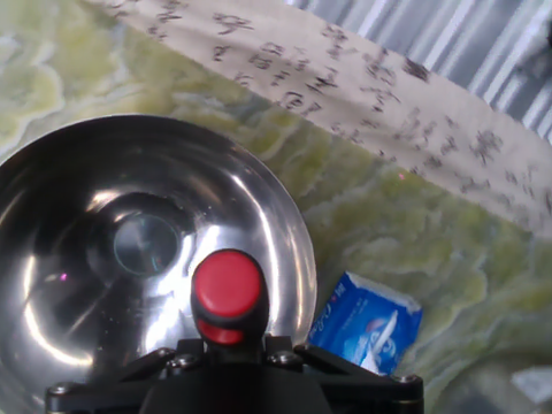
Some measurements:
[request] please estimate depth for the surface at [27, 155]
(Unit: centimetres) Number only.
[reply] 36.0
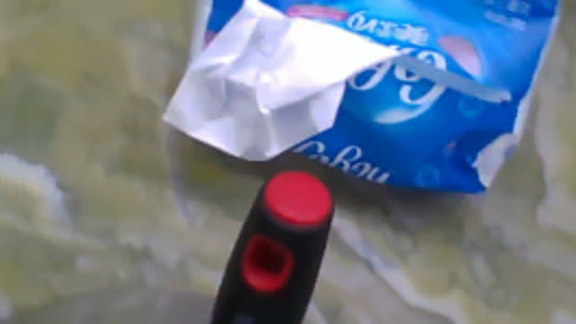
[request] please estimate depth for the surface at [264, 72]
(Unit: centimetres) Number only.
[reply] 40.0
